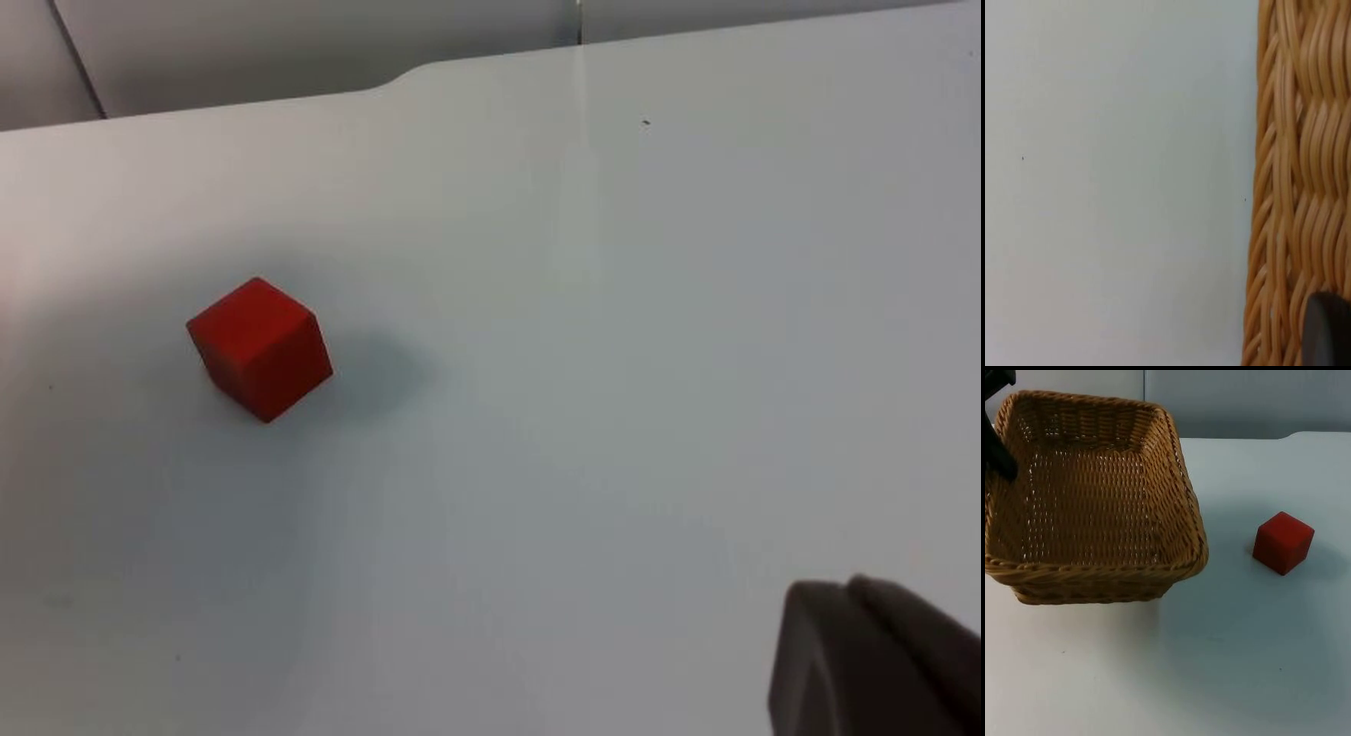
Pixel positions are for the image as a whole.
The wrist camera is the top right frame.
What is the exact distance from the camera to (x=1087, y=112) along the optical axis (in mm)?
227

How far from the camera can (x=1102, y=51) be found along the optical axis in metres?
0.23

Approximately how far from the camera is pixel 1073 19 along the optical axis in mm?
220

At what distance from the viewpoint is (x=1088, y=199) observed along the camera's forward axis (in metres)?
0.23

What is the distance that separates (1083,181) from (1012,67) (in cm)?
5.9

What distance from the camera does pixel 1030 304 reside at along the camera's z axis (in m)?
0.22

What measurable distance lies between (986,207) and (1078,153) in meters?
0.05

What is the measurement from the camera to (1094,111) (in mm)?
229

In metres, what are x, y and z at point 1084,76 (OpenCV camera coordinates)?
(-0.039, -0.050, 0.225)

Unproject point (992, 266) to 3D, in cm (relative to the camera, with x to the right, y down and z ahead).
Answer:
(-7.7, 3.7, 21.1)

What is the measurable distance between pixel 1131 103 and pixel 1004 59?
0.06 meters

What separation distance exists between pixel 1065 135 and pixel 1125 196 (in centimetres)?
4.2

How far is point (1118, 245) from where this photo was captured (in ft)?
0.78

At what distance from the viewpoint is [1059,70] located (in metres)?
0.22

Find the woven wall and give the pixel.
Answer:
[1338, 167]
